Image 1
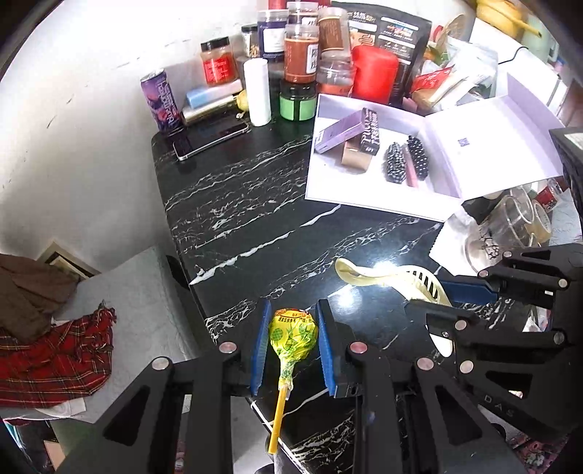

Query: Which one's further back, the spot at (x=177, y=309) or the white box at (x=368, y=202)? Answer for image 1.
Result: the spot at (x=177, y=309)
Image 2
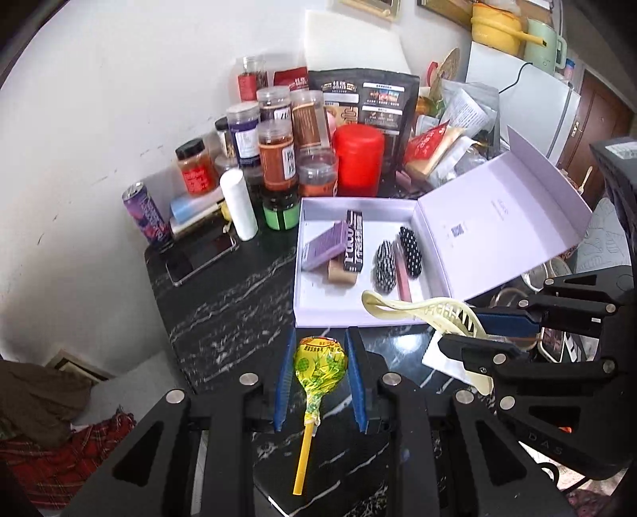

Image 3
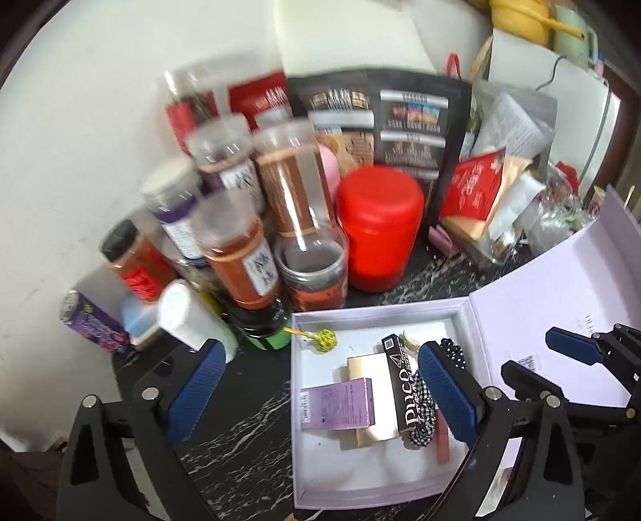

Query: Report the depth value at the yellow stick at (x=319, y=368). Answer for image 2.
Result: 10.0 cm
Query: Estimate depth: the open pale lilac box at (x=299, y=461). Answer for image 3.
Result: 19.9 cm
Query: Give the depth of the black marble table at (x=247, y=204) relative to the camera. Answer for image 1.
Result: 30.2 cm
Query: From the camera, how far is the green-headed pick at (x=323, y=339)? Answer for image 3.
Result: 28.6 cm
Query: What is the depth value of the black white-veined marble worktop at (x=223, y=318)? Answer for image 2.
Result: 36.0 cm
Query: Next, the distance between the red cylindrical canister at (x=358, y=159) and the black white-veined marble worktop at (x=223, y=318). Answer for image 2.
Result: 36.4 cm
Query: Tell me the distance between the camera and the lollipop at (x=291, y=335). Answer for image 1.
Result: 10.2 cm
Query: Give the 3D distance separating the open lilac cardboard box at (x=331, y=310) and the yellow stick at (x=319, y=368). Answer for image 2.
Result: 20.3 cm
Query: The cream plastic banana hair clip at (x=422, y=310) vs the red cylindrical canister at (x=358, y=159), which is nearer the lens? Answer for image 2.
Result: the cream plastic banana hair clip
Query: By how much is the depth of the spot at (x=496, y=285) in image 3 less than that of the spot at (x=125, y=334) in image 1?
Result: 22.1 cm
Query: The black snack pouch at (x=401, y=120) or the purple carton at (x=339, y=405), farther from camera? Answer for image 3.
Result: the black snack pouch
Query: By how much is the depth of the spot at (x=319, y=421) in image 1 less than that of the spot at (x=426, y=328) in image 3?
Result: 12.3 cm
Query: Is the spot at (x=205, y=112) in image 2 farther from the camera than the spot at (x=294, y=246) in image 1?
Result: yes
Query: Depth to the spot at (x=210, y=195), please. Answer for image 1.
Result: 30.9 cm
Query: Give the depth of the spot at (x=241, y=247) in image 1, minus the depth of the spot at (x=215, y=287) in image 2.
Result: -12.1 cm
